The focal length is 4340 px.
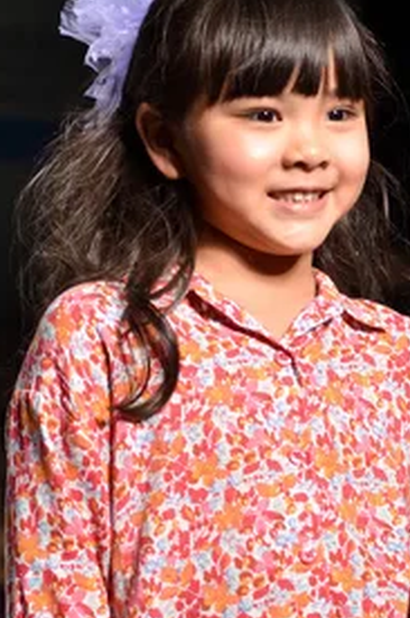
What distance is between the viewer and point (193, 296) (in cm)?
343

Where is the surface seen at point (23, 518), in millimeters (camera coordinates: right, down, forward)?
(-137, 158, 3276)

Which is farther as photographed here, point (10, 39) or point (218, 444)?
point (10, 39)

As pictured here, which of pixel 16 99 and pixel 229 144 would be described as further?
pixel 16 99

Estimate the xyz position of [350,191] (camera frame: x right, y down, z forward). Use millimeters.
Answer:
(116, -93, 3450)

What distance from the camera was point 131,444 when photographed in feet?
10.8

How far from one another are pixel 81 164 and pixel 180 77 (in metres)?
0.24

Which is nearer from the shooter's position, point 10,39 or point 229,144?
point 229,144

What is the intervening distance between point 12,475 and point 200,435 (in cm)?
15

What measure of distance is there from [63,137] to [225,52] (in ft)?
1.26

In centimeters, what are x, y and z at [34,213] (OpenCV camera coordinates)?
(-15, -8, 385)

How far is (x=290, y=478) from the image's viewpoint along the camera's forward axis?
11.0 ft

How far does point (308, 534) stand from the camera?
10.9 feet

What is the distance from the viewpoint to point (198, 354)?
132 inches

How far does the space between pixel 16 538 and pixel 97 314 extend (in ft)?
0.63

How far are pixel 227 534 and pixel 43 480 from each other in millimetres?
147

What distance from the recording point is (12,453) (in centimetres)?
334

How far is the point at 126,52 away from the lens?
140 inches

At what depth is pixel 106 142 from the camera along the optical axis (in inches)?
142

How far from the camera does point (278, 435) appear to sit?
336cm

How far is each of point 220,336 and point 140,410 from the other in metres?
0.15
